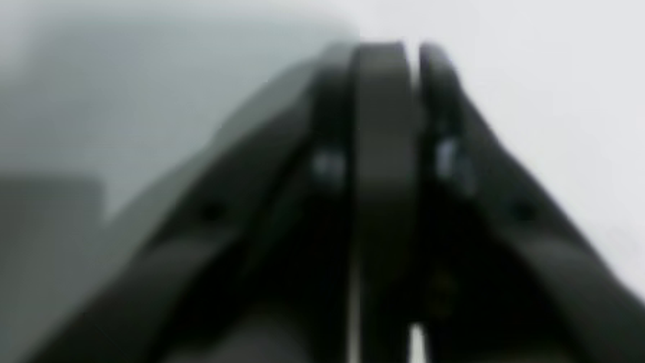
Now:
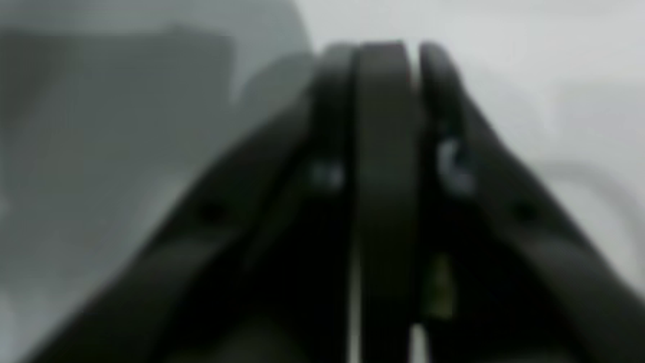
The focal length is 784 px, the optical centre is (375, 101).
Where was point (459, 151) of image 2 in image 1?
on the gripper
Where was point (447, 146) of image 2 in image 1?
on the gripper
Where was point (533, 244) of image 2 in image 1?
on the gripper
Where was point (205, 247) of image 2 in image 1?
on the gripper
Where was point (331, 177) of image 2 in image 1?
on the gripper
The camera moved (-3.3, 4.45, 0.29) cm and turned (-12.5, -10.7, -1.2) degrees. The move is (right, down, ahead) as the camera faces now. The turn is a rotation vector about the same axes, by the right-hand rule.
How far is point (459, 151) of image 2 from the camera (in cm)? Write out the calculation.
Same point in image 1: it moves with the camera, so can't triangulate
Depth by eye: about 9.2 cm
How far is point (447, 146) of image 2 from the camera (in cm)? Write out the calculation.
Same point in image 1: it moves with the camera, so can't triangulate
Depth by eye: about 9.3 cm
